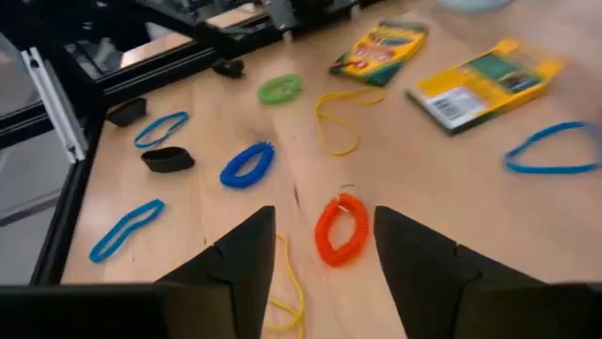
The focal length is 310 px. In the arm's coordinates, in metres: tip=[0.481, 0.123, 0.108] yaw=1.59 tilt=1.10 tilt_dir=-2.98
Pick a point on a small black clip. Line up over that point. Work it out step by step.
Small black clip: pixel (229, 67)
Going straight down, the gripper lands at: (368, 317)
Offset right in the picture ~ -0.140 m
Offset up in the picture ~ 0.324 m
Picture right, in the arm's axes = (cos(yaw), sin(yaw)) = (cos(1.59), sin(1.59)) = (-0.019, 1.000)
Picture up, in the arm's axes = (-sin(yaw), cos(yaw)) = (-1.000, -0.019)
Move = offset right * picture right + offset up * picture up = -0.140 * (-0.019, 1.000) + 0.324 * (-1.000, -0.019) = (-0.321, -0.146) m
Target = tip + move = (0.481, 0.123) + (-0.321, -0.146) = (0.160, -0.023) m
Distance to move = sqrt((-0.321)**2 + (-0.146)**2) = 0.353 m
Lined up already (within 0.02 m)? 0.353 >= 0.02, so no
